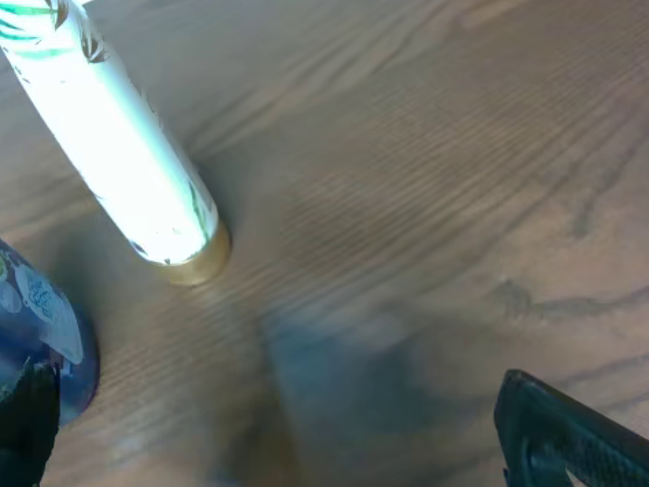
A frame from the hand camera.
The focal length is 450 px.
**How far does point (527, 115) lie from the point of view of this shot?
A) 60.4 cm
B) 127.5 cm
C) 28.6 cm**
C

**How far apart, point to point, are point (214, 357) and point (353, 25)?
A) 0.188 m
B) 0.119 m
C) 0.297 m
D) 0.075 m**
C

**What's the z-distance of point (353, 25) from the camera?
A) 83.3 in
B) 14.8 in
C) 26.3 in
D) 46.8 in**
B

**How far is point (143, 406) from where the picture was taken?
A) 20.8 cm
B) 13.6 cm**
A

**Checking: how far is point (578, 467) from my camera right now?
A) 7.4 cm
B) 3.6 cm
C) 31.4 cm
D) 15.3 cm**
A

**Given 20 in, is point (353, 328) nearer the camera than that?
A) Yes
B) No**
A

